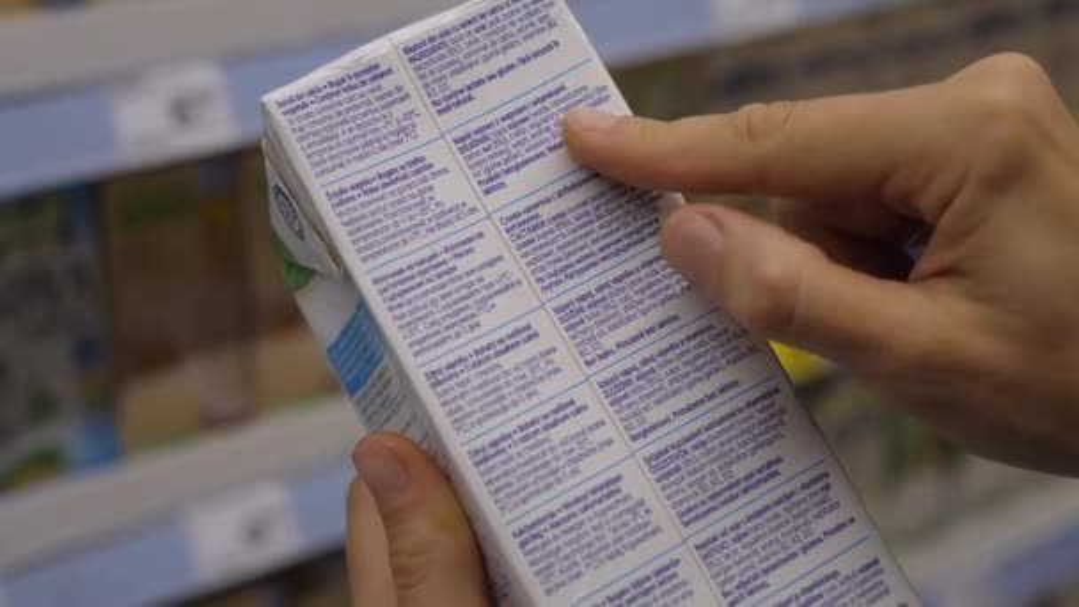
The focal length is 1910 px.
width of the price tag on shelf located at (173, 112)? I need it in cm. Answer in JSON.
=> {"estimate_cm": 7.0}
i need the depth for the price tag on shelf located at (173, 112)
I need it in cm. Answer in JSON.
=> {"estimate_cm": 114.5}
